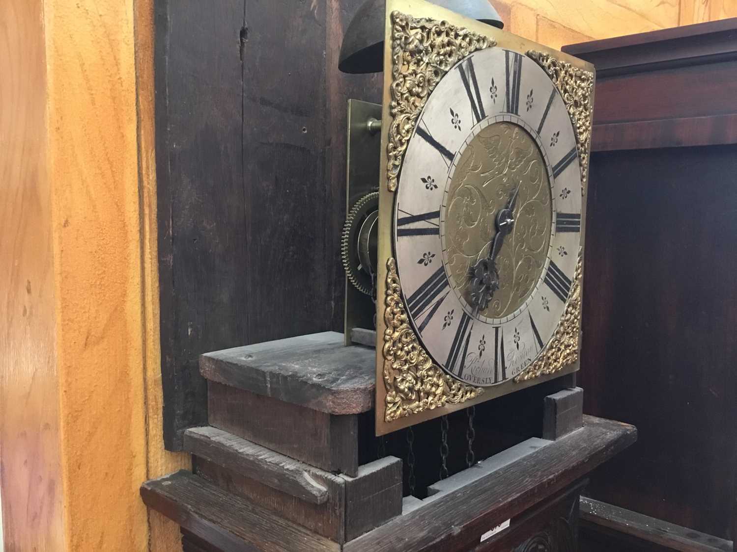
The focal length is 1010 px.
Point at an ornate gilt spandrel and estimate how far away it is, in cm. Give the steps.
Position in the image: (420, 73)
Opposite edges: (387, 188), (440, 21)
Size in the image = √((440 - 387)² + (188 - 21)²) = 175 px
Physical size ≈ 10.3 cm
Depth = focal length × physical size / size in the image = 1010 × 10.3 / 175 = 59.4 cm
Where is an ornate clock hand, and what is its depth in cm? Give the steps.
Position in the image: (489, 264)
Opposite edges: (475, 311), (518, 185)
Size in the image = √((518 - 475)² + (311 - 185)²) = 133 px
Physical size ≈ 8.6 cm
Depth = focal length × physical size / size in the image = 1010 × 8.6 / 133 = 65.3 cm
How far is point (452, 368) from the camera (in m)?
0.64
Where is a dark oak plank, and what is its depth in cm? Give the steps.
Position in the image: (300, 372)
Opposite edges: (200, 361), (374, 379)
Size in the image = √((374 - 200)² + (379 - 361)²) = 175 px
Physical size ≈ 11.0 cm
Depth = focal length × physical size / size in the image = 1010 × 11.0 / 175 = 63.5 cm
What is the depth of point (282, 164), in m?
0.72
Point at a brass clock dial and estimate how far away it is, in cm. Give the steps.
Position in the image: (488, 216)
Opposite edges: (479, 383), (499, 48)
Size in the image = √((499 - 479)² + (383 - 48)²) = 336 px
Physical size ≈ 21.7 cm
Depth = focal length × physical size / size in the image = 1010 × 21.7 / 336 = 65.2 cm
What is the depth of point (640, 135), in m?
0.88
